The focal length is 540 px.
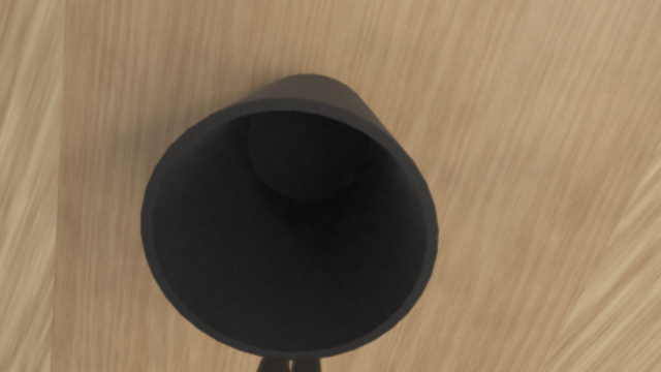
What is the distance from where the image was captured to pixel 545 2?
0.632 feet

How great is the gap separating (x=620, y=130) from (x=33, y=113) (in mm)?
232

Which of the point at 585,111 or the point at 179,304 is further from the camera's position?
the point at 585,111

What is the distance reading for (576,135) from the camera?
21.2 cm

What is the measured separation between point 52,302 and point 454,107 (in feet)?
0.661

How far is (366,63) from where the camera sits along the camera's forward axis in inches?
7.99

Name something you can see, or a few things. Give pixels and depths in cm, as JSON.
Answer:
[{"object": "cup", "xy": [290, 222], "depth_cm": 20.8}]

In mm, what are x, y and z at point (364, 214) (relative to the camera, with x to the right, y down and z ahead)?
(12, 10, 196)

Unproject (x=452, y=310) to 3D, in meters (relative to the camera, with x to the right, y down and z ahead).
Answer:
(0.056, 0.057, 0.247)

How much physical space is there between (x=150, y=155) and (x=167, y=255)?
0.273ft

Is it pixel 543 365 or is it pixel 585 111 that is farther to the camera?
pixel 543 365

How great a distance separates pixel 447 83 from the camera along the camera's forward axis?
205 millimetres

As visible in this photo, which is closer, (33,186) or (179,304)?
(179,304)

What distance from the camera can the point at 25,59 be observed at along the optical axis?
8.14 inches

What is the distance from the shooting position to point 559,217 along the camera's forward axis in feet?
0.743

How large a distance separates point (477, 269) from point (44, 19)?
20.1cm

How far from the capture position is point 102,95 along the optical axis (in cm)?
21.1

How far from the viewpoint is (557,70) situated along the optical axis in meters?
0.202
